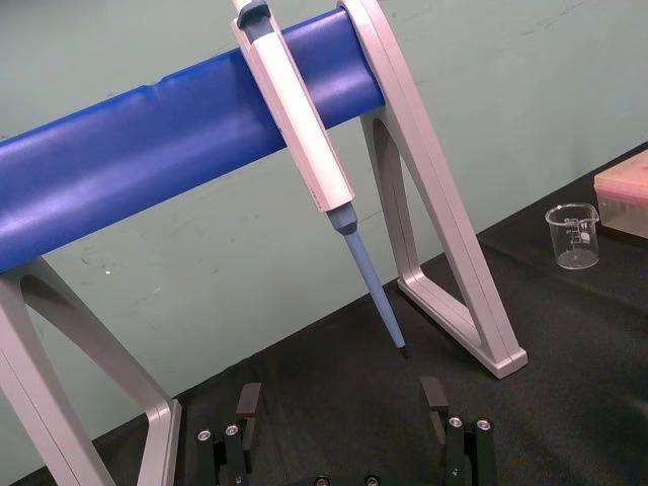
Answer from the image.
How far is it from point [271, 428] over to point [549, 410]? In cm, please.
Answer: 19.8 cm
Is point [613, 54] farther from the camera than point [407, 457], or is it the other way around?
Answer: Point [613, 54]
Need depth of point [549, 410] from the camera. In cm, please.
Answer: 23.4 cm
What's farther from the viewpoint: point [481, 313] or point [519, 173]?
Answer: Point [519, 173]
Not the pixel distance, the real one: how far is point [613, 54] from point [519, 173]? In cm, please.
Answer: 28.4 cm
